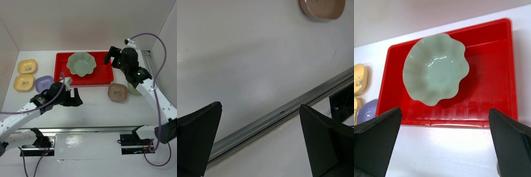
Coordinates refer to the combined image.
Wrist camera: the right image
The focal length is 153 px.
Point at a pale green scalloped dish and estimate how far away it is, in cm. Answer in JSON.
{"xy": [436, 69], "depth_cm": 51.1}
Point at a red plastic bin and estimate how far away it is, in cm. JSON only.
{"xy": [489, 69], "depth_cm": 46.1}
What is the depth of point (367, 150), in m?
0.090
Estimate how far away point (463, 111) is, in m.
0.459
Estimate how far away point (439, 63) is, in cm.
51.0
